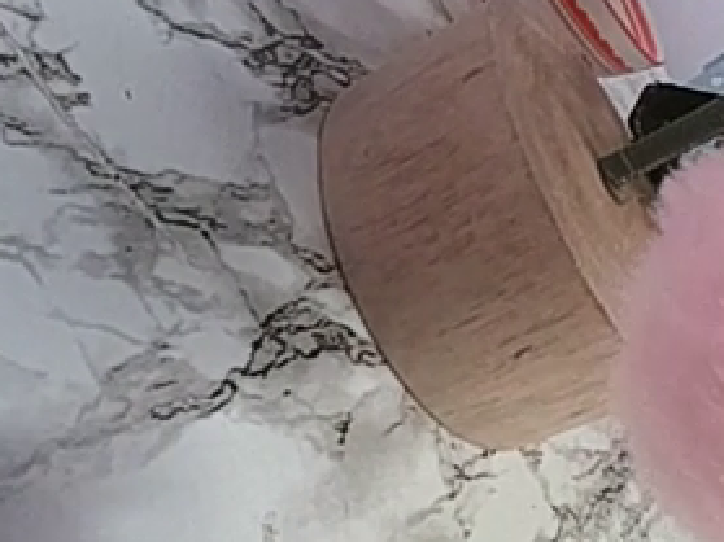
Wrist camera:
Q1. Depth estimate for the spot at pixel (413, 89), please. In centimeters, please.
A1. 19.3 centimeters from the camera.

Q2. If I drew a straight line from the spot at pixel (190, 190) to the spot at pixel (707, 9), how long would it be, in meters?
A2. roughly 0.792 meters

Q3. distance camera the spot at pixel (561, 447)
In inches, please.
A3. 9.8 inches.

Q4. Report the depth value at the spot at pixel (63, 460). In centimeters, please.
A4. Roughly 11.7 centimeters from the viewpoint.

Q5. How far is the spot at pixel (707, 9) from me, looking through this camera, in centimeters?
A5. 81.1 centimeters, roughly.

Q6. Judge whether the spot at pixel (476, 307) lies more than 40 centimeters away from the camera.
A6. No

